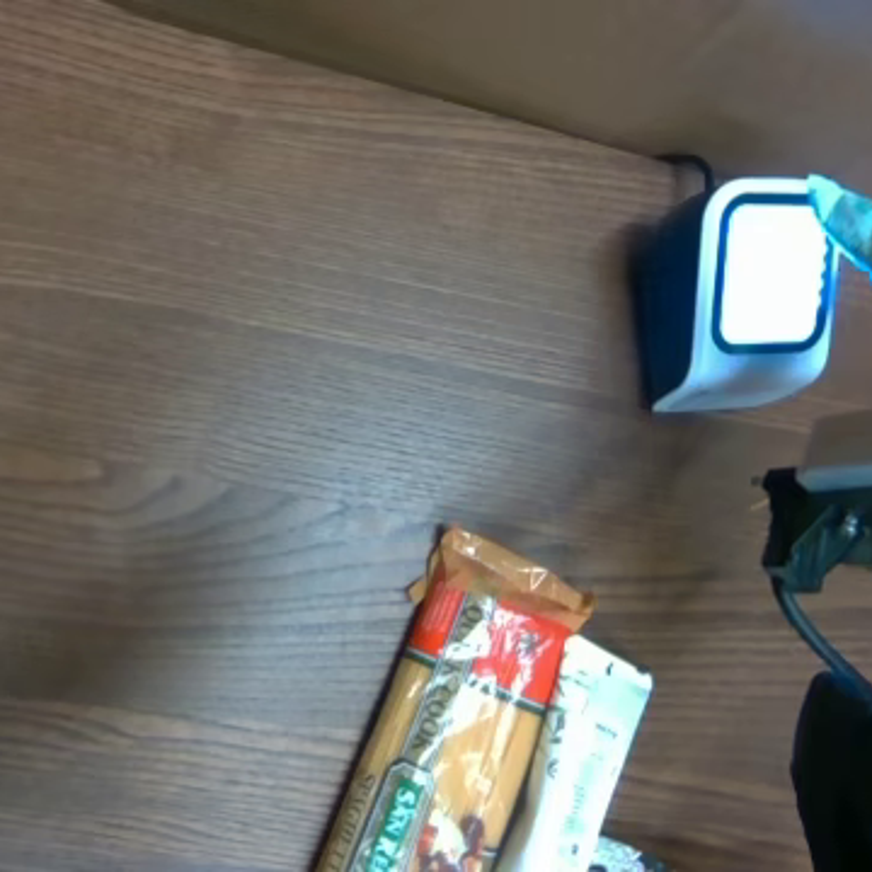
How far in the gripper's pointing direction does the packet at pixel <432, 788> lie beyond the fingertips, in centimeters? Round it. 21
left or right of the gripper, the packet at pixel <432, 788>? right
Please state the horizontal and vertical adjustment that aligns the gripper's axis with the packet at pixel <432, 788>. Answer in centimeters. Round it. right by 3, down by 26
